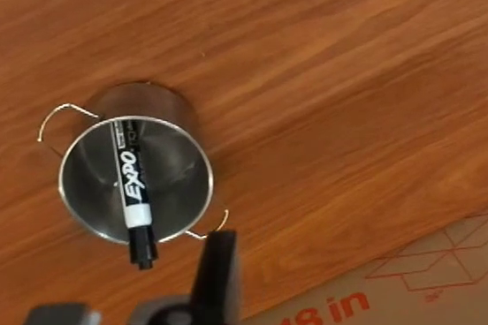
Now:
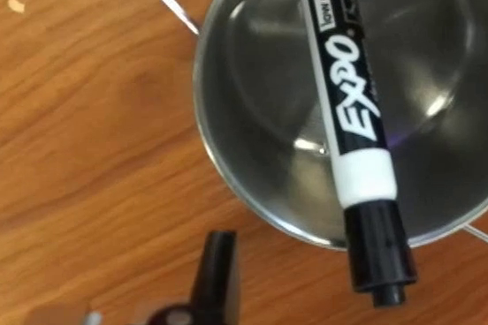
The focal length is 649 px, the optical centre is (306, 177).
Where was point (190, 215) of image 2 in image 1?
[61, 219]
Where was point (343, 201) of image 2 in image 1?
[128, 225]
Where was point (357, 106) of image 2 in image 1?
[133, 184]
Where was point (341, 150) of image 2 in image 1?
[126, 204]
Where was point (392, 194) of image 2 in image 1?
[149, 223]
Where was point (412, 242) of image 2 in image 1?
[158, 240]
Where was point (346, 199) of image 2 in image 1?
[129, 224]
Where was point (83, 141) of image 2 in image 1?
[1, 184]
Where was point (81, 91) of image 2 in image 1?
[0, 160]
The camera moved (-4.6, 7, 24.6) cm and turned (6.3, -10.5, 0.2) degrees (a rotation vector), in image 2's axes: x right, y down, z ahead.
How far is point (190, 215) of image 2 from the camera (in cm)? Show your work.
Same point in image 1: (61, 219)
Lens distortion: small
With the camera's turn undone = (61, 219) rotated by (-6.3, 10.5, -0.2) degrees = (188, 288)
Shift in y = 288 - 215 = 73 px
Pixels from centre = 288 - 177 = 111 px
Depth = (focal length * move down - pixels from centre * move ahead) / shift = (649 * 7 - 111 * 24.6) / 73 = (4543 - 2730.6) / 73 = 1812.4 / 73 = 24.8 cm
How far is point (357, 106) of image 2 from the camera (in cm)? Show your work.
Same point in image 1: (133, 184)
Lens distortion: small
With the camera's turn undone = (133, 184) rotated by (-6.3, 10.5, -0.2) degrees = (255, 255)
Shift in y = 255 - 106 = 149 px
Pixels from centre = 255 - 177 = 78 px
Depth = (focal length * move down - pixels from centre * move ahead) / shift = (649 * 7 - 78 * 24.6) / 149 = (4543 - 1918.8) / 149 = 2624.2 / 149 = 17.6 cm
